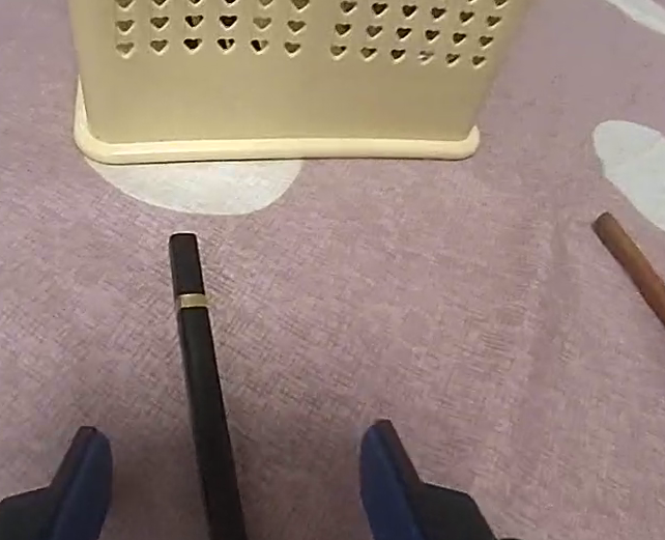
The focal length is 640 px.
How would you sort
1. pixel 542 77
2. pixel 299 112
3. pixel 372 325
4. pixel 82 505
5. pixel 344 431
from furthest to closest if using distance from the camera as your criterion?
pixel 542 77
pixel 299 112
pixel 372 325
pixel 344 431
pixel 82 505

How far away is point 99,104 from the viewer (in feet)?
0.540

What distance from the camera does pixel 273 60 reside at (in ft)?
0.545

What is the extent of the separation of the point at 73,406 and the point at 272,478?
46 millimetres

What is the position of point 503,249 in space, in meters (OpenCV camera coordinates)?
(0.052, -0.006, 0.186)

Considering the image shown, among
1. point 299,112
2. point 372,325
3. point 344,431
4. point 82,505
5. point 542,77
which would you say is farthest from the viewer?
point 542,77

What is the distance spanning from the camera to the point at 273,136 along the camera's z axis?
18.8 cm

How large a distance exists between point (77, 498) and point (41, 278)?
0.245 ft

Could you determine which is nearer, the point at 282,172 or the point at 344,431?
the point at 344,431

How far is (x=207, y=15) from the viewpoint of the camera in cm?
15.0

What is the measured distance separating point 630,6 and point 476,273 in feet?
0.964

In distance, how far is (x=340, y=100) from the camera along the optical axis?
18.2cm

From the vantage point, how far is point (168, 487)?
122 mm

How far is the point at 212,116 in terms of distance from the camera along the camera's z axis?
176mm

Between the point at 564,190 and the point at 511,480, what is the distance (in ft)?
0.369

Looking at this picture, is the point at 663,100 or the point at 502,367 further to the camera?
the point at 663,100

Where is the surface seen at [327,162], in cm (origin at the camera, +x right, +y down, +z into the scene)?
(-0.1, -3.3, 19.5)

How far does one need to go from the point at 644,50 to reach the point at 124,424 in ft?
1.088

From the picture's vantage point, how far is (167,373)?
0.139 meters

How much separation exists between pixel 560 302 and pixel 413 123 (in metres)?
0.071

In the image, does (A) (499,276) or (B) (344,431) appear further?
(A) (499,276)

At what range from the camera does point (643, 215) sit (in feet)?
0.705

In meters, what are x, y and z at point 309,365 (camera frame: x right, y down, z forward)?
(-0.005, 0.022, 0.148)
